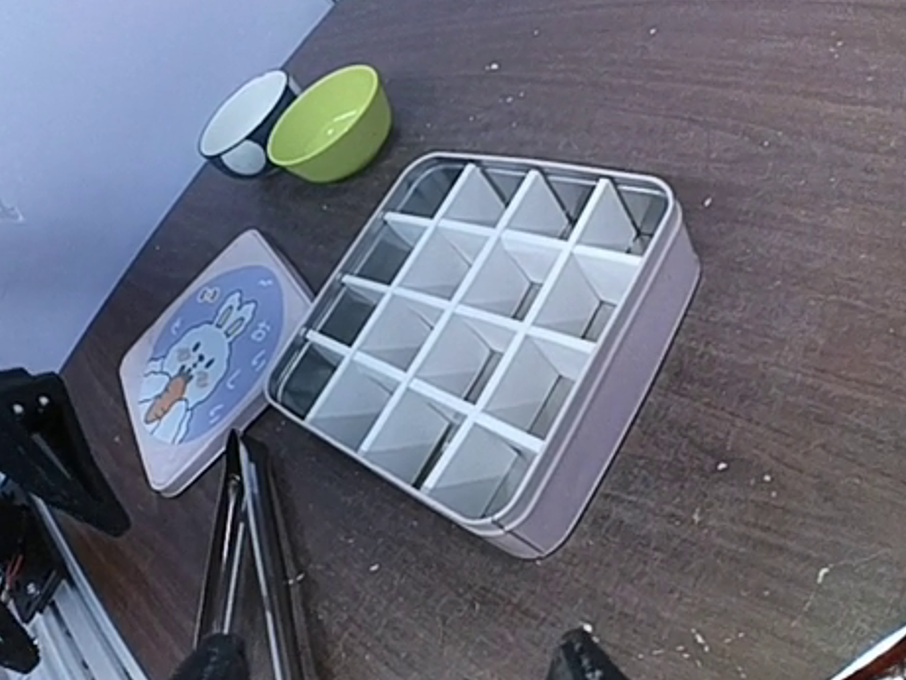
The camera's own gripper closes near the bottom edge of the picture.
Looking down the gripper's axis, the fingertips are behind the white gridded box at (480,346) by 24.0cm.
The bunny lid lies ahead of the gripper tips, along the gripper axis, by 39.0cm.
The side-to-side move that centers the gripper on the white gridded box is 4.7cm right.
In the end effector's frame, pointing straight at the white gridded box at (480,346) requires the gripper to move down.
